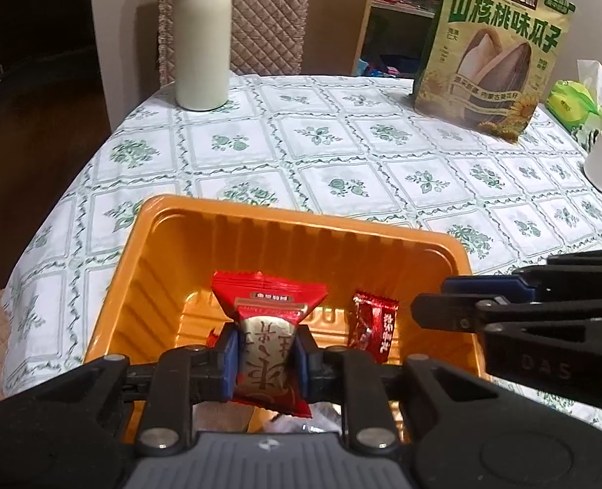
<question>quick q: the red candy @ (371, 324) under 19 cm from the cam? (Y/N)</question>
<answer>N</answer>
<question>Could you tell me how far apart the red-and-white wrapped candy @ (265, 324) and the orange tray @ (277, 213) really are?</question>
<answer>10 cm</answer>
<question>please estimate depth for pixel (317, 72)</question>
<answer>116 cm</answer>
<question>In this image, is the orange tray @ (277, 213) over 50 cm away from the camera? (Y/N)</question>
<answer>N</answer>
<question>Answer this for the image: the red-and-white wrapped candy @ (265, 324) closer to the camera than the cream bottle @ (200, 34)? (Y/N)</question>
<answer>Y</answer>
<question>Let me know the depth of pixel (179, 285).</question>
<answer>24 cm</answer>
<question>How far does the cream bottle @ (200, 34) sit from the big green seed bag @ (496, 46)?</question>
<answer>37 cm</answer>
